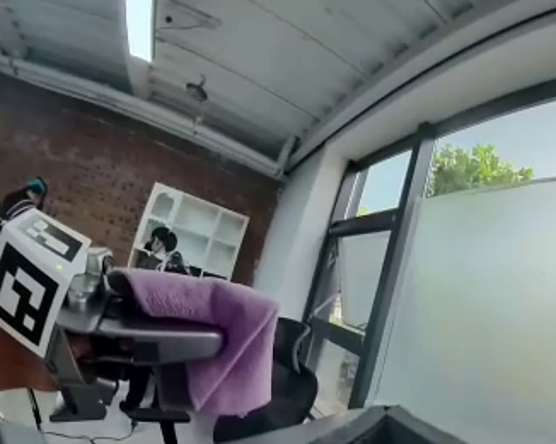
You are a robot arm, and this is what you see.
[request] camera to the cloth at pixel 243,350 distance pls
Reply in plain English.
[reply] Roughly 0.23 m from the viewpoint.
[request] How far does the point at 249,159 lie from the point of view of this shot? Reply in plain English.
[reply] Depth: 3.10 m.
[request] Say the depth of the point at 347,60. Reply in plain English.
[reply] About 1.79 m.
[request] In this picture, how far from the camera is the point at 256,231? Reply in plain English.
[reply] It's roughly 3.25 m from the lens.
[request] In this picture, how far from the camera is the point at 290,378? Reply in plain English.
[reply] 0.84 m, roughly.
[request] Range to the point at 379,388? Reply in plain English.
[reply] Maybe 1.17 m.
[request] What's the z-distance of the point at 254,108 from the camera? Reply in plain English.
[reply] About 2.77 m.
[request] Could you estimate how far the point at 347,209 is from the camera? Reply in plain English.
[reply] The depth is 2.33 m.
